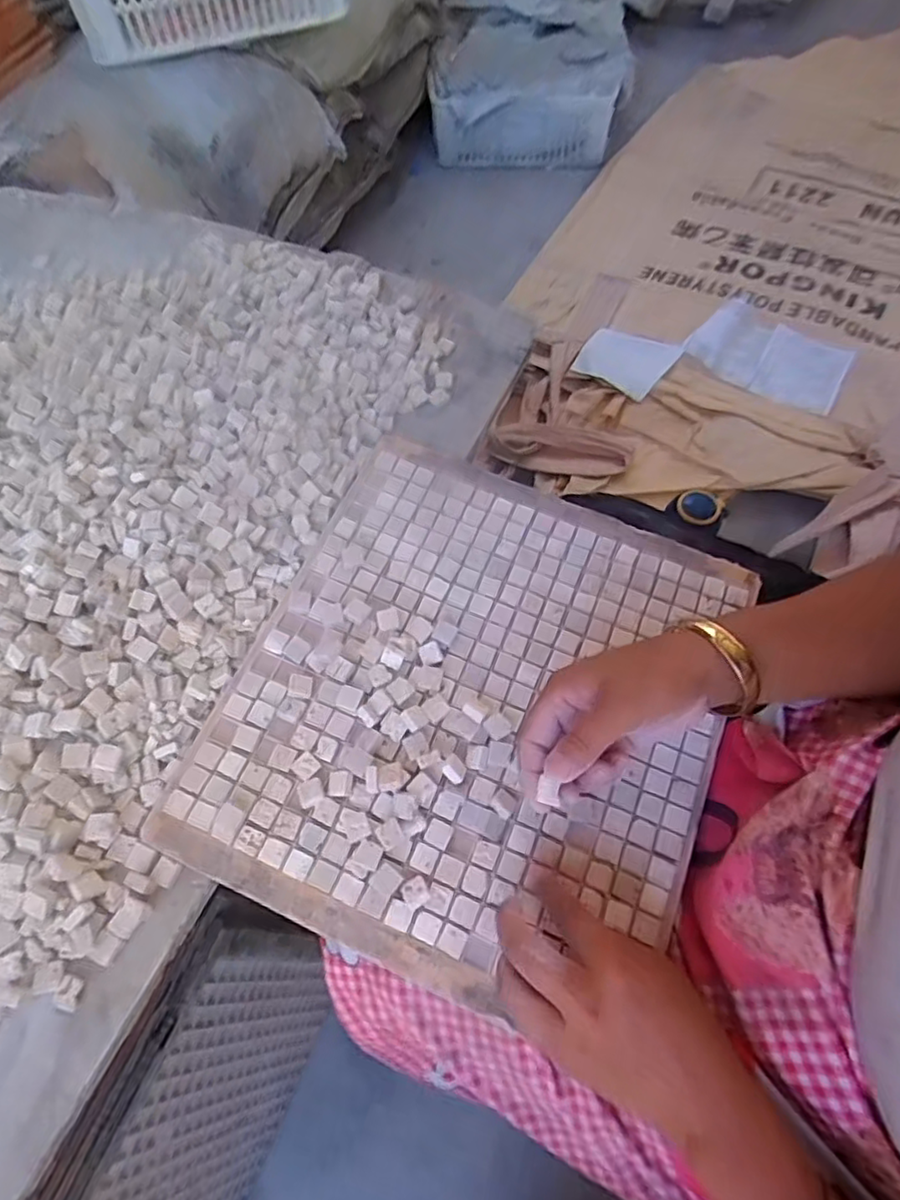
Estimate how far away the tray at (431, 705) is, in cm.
43.2
